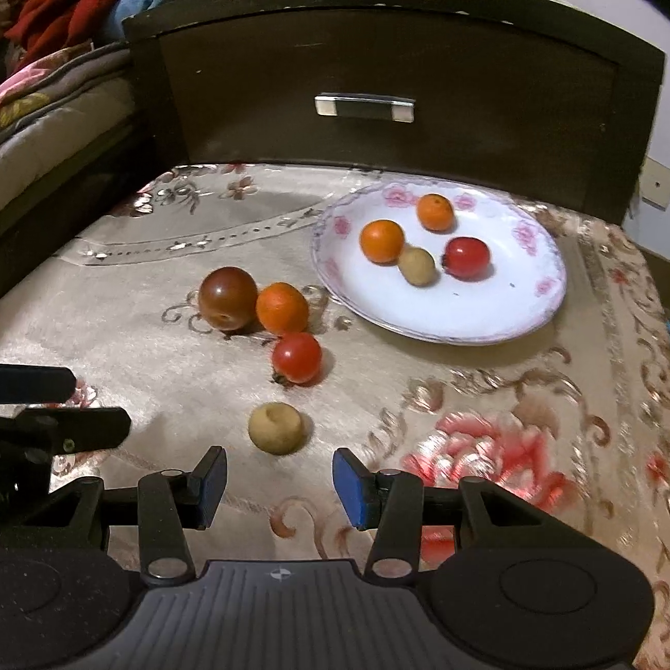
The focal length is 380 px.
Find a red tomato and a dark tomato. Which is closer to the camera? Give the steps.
Red tomato: at (297, 357), depth ≈ 21.4 cm
Dark tomato: at (228, 298), depth ≈ 23.5 cm
Compare the depths: 21.4 < 23.5
Closer: red tomato
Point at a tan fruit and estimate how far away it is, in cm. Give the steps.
Pixel: (277, 428)
Endpoints: (248, 428), (304, 428)
Span in the image = 304 − 248 = 56 px
Real span ≈ 2.9 cm
Distance = focal length × real span ÷ span in the image = 380 × 2.9 ÷ 56 = 19.7 cm
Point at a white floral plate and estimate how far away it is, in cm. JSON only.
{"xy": [534, 310], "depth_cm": 19.9}
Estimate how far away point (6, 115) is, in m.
0.24
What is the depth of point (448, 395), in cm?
20.3
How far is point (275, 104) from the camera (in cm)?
32.3
